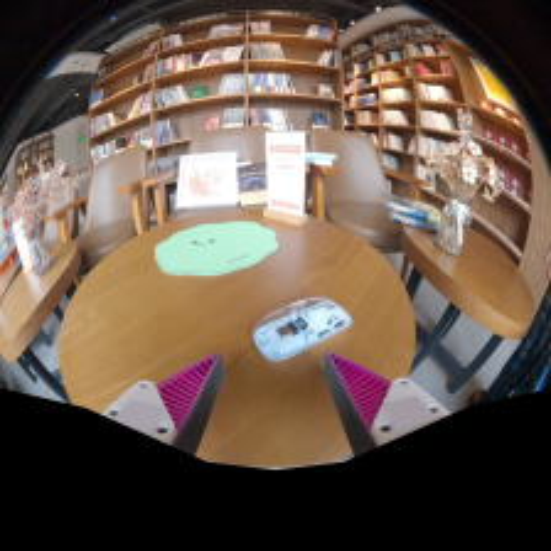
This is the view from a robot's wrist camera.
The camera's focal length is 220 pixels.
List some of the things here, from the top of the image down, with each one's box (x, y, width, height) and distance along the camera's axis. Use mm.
1. book: [221, 108, 23, 20]; 1514 mm
2. book: [310, 111, 20, 17]; 1655 mm
3. book: [204, 116, 15, 14]; 1655 mm
4. brown leather chair: [307, 128, 94, 125]; 1091 mm
5. white sign stand: [263, 133, 44, 93]; 426 mm
6. brown leather chair: [49, 145, 99, 126]; 924 mm
7. white framed picture: [177, 153, 62, 56]; 936 mm
8. book: [239, 162, 29, 45]; 952 mm
9. green mouse pad: [155, 221, 123, 55]; 395 mm

